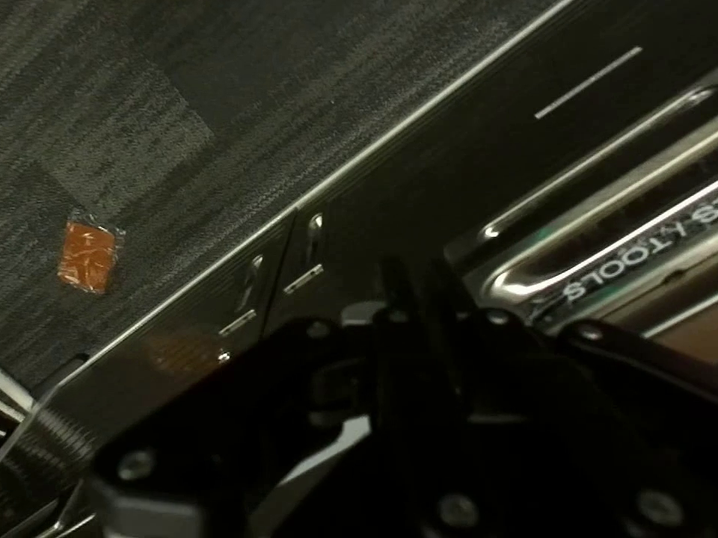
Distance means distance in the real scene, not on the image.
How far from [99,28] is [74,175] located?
297 mm

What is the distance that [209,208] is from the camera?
3.690 ft

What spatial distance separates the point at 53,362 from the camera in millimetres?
1261

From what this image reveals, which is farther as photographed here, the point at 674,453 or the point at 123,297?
the point at 123,297

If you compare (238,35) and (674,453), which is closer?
(674,453)

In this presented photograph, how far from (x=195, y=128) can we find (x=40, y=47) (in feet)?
1.079

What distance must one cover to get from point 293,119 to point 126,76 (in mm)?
335

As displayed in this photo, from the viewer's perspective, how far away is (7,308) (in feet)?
3.981

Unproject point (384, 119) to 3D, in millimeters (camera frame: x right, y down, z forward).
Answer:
(47, -288, 1067)

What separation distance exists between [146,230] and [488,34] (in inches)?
30.58

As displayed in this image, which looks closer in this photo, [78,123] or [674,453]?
[674,453]

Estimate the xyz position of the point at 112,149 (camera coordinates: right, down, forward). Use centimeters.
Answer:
(-50.2, -24.5, 108.6)

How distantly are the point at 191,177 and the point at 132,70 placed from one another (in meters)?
0.228

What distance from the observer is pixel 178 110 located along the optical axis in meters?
1.056

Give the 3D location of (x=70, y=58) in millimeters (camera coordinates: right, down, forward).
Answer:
(-556, -407, 1025)

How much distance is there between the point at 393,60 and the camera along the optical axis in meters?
1.026

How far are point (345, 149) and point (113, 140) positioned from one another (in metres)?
0.469

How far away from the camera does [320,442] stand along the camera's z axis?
0.400ft

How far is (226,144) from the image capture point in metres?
1.079

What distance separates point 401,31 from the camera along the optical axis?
1007 mm

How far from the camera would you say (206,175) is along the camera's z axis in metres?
1.101
